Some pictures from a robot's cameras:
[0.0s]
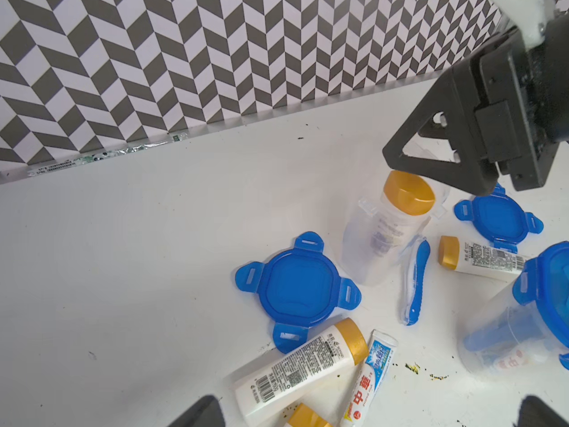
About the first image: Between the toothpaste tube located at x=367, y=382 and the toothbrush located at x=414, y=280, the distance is 11.8 cm.
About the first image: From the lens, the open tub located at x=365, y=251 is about 28.6 cm away.
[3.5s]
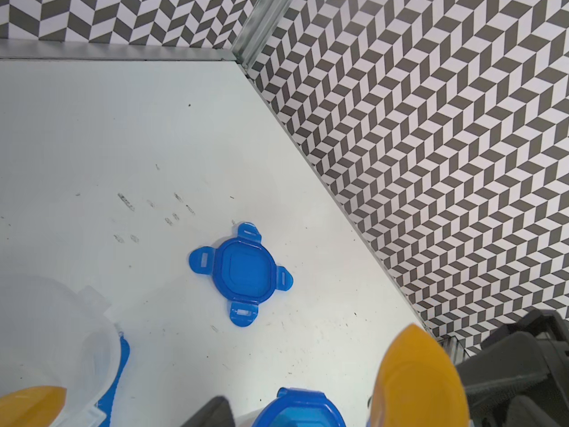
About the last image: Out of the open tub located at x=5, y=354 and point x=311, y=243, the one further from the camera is point x=311, y=243.
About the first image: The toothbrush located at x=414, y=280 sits 31.9 cm from the camera.
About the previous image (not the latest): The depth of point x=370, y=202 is 24.7 cm.
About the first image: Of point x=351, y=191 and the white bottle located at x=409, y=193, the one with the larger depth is point x=351, y=191.
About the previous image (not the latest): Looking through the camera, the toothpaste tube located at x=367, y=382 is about 26.5 cm away.
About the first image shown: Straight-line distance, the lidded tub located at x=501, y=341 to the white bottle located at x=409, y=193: 14.4 cm.
